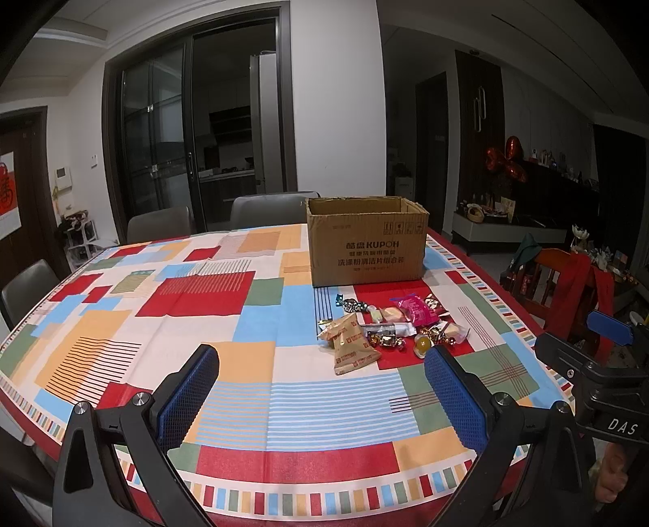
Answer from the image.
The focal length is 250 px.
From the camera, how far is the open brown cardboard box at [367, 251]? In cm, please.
46.5
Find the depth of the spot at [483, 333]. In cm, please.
34.6
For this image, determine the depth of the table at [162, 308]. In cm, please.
44.6
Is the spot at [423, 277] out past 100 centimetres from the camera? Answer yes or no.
no
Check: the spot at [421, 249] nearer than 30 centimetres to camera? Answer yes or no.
no
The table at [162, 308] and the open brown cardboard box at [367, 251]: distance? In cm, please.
43.6
